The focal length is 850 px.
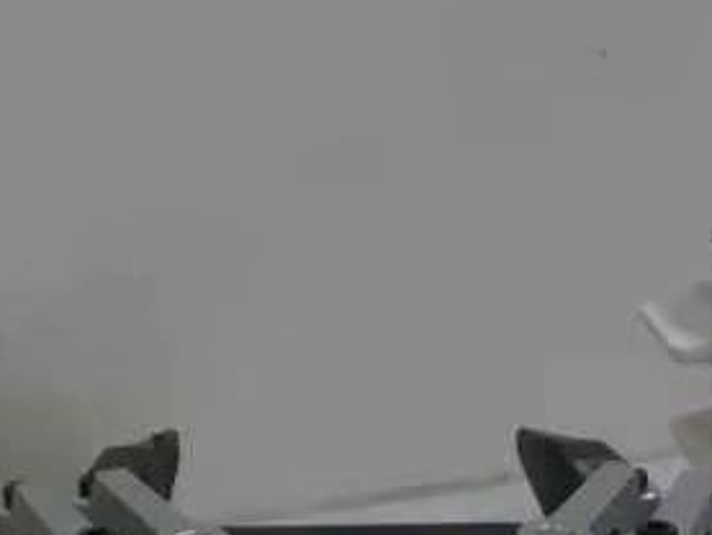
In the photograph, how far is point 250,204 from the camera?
0.688 meters

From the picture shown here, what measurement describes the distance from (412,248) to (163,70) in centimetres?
24.8

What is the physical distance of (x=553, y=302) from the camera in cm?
68.3

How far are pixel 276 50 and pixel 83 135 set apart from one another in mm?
176

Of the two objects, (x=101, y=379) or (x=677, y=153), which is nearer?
(x=677, y=153)

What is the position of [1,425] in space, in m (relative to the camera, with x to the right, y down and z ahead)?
(-0.312, 0.139, 0.727)

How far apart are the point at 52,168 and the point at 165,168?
98 millimetres

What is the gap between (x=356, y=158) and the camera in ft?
2.226

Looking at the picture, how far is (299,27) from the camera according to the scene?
66.8 cm

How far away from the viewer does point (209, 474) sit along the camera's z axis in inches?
28.35

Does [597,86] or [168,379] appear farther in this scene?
[168,379]

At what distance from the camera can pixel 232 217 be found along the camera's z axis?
27.19 inches

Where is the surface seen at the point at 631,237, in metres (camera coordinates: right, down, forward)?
(0.212, -0.023, 0.673)

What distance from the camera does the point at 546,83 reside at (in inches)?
26.06

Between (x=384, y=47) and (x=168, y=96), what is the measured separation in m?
0.179

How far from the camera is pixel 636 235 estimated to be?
0.672 metres

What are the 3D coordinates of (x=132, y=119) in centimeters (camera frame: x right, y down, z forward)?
(-18.5, -12.2, 68.6)

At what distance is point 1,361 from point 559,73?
0.522 m

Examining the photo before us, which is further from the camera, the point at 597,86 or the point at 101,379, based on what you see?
the point at 101,379

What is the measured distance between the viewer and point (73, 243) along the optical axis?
703 mm

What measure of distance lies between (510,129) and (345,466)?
0.999 feet
